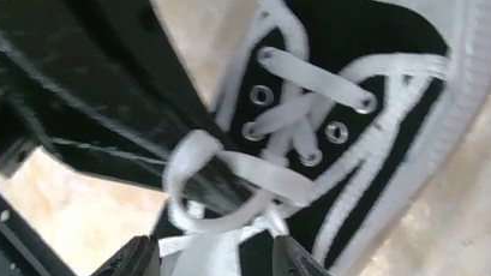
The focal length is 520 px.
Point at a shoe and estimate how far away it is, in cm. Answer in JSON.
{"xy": [361, 72], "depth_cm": 19.4}
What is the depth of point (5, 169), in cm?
19.3
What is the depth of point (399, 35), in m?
0.188
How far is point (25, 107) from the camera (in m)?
0.169
